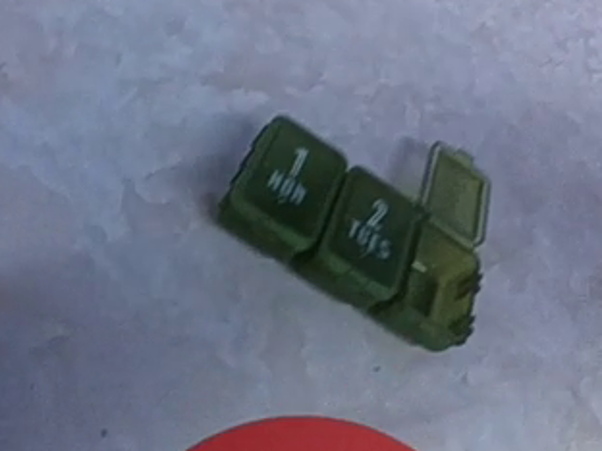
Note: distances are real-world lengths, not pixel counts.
How far apart, point to point, are pixel column 433, row 176 and pixel column 417, row 6? -> I get 13.3cm.
Pixel column 155, row 291 and pixel column 498, row 66: distance? -> That's roughly 24.0cm.
Camera distance of pixel column 417, row 6? -> Looks like 33.7cm.
the depth at pixel column 433, row 176? -> Maybe 24.5cm.
distance camera pixel column 498, row 66 -> It's roughly 34.9cm from the lens.
What's the z-distance of pixel column 498, row 291 from the camera? -> About 26.1cm.
